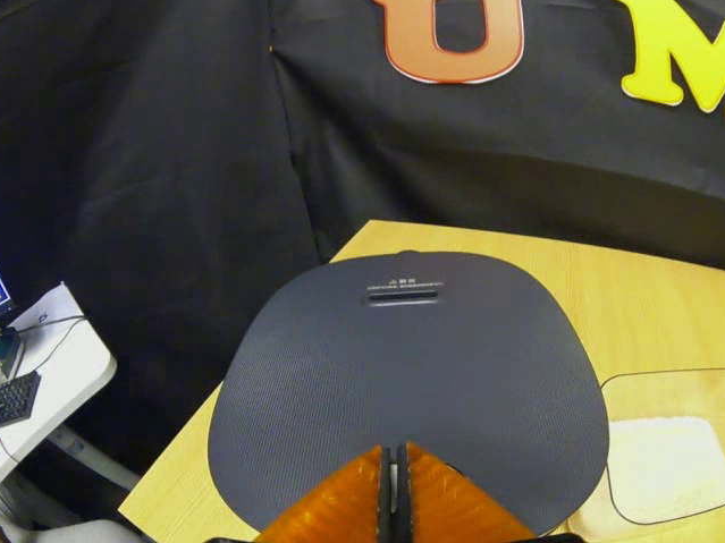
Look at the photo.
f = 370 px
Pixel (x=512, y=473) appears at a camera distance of 121 millimeters.
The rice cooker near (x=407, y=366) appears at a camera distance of 186 millimeters.
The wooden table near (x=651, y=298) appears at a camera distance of 436 millimeters.
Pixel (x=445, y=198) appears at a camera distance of 698 millimeters.
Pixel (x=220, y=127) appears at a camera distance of 711 millimeters.
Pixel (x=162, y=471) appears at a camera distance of 296 millimeters.
